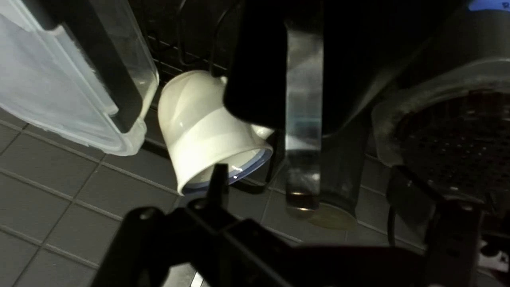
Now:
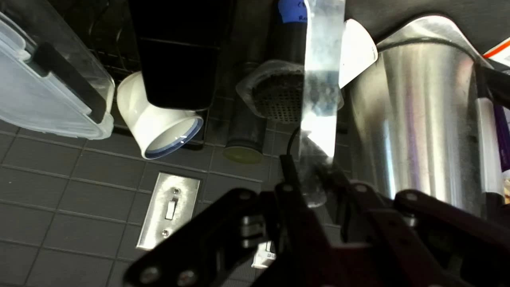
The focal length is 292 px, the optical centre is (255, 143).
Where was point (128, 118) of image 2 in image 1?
[169, 132]
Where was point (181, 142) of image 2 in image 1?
[234, 177]
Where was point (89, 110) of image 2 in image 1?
[115, 108]
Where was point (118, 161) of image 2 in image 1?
[142, 188]
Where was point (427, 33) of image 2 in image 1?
out of view
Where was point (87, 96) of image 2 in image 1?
[115, 85]
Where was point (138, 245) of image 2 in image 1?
out of view
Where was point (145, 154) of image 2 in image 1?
[182, 189]
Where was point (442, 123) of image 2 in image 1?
out of view
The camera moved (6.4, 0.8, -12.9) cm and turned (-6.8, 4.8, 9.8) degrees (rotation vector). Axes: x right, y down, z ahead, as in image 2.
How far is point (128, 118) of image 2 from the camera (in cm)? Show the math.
In image 1: (169, 132)
Lens distortion: small
Corrected for the turn = (169, 132) rotated by (6.8, -4.8, -9.8) degrees = (137, 114)
Shift in x = 137 - 128 = 9 px, too small to triangulate
Depth ~ 36.7 cm
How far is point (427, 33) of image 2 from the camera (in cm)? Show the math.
In image 1: out of view, so can't triangulate
Depth ~ 32.6 cm
